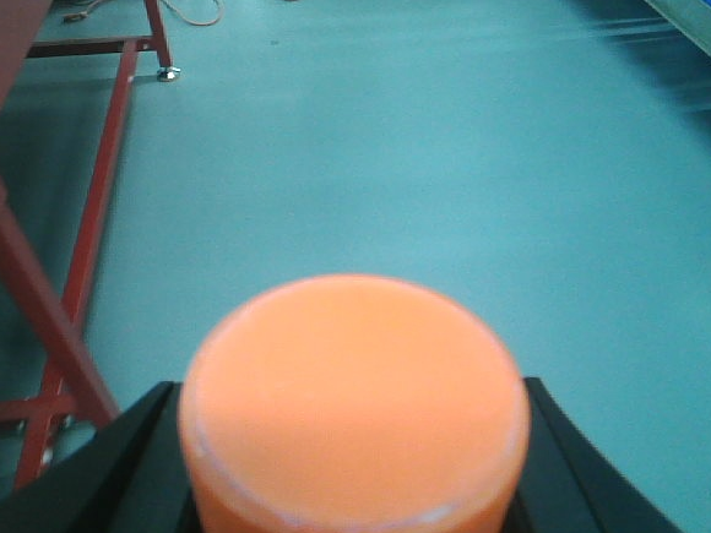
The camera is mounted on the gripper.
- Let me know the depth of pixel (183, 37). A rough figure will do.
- 228cm
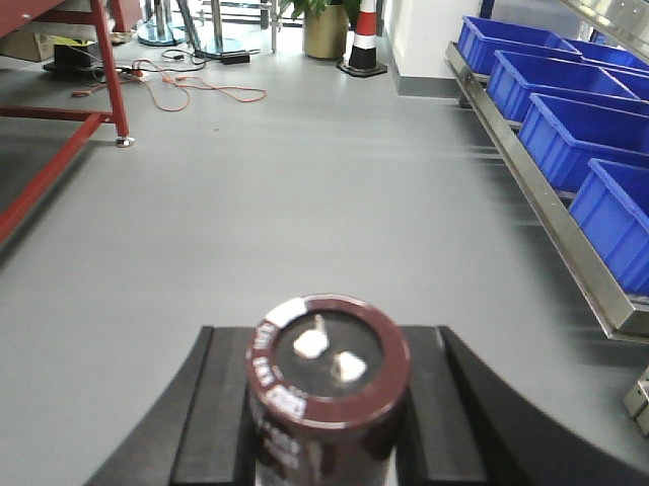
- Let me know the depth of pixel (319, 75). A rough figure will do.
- 305cm
